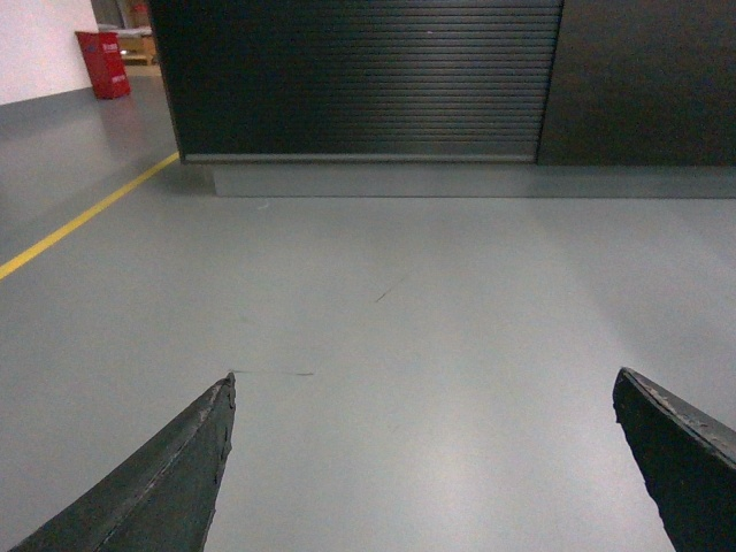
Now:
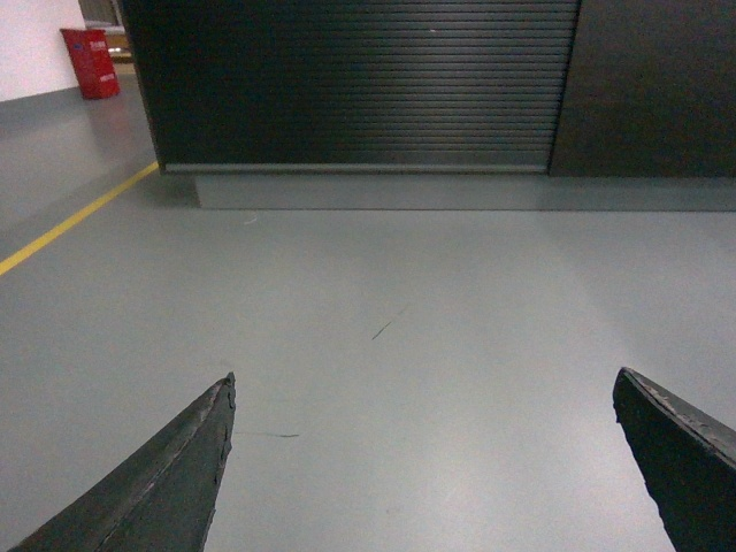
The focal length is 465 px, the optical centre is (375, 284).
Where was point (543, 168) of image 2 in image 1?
[531, 158]
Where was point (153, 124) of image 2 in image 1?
[174, 117]
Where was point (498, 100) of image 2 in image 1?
[489, 95]
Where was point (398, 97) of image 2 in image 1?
[398, 92]
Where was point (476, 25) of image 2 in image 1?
[469, 27]
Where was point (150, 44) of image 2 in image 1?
[172, 44]
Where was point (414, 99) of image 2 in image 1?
[413, 94]
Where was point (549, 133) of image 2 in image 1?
[536, 126]
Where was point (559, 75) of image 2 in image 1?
[544, 72]
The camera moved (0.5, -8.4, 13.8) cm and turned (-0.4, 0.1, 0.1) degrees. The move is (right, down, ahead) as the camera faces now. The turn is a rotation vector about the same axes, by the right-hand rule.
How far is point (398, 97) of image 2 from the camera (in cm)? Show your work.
In image 1: (398, 92)
Lens distortion: small
Corrected for the turn = (398, 92) rotated by (0.4, -0.1, -0.1) degrees = (397, 88)
Shift in y = 88 - 97 = -9 px, too small to triangulate
Estimated depth ≈ 146.8 cm
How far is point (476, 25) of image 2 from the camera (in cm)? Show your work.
In image 1: (469, 27)
Lens distortion: small
Corrected for the turn = (469, 27) rotated by (0.4, -0.1, -0.1) degrees = (468, 23)
Shift in x = 468 - 476 = -8 px, too small to triangulate
Estimated depth ≈ 135.6 cm
